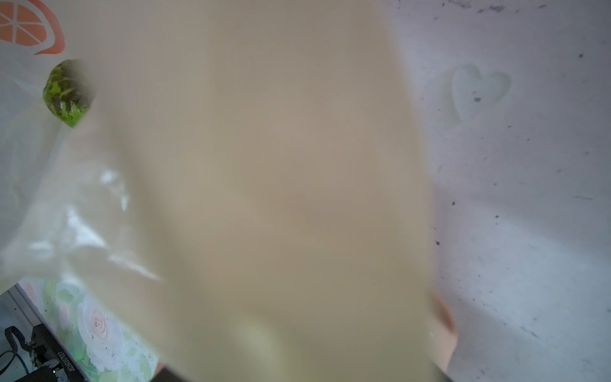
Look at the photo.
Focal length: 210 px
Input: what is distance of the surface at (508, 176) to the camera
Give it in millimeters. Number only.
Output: 141
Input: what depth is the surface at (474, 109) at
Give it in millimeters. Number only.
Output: 145
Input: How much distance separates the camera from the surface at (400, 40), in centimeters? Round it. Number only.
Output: 16
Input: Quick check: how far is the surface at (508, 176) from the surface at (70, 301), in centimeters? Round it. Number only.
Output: 58
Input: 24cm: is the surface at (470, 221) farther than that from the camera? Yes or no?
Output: no
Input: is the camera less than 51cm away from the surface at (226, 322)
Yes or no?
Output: yes
